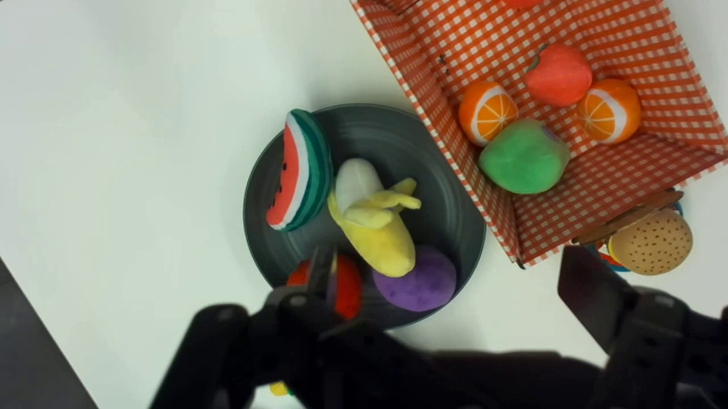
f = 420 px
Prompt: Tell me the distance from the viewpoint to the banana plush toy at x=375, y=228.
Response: Roughly 14.2 inches from the viewpoint.

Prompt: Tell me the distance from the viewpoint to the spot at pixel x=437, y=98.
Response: Roughly 14.4 inches from the viewpoint.

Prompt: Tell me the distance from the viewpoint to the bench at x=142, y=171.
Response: Roughly 19.1 inches from the viewpoint.

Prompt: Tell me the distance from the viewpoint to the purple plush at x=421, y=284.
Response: Roughly 16.1 inches from the viewpoint.

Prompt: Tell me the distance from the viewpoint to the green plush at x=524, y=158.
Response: Roughly 13.5 inches from the viewpoint.

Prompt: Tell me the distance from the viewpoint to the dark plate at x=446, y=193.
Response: Roughly 17.1 inches from the viewpoint.

